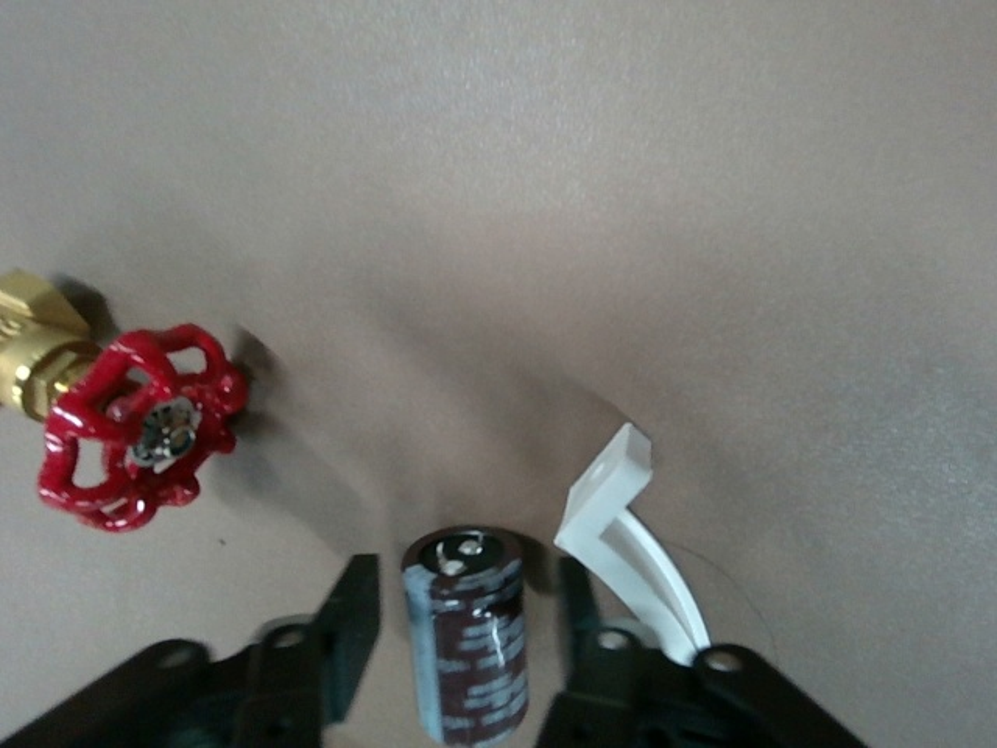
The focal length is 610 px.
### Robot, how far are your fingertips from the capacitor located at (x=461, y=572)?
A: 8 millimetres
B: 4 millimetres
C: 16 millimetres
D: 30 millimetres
D

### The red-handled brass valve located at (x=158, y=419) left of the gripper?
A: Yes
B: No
A

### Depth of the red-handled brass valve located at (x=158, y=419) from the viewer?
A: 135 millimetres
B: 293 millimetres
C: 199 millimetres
A

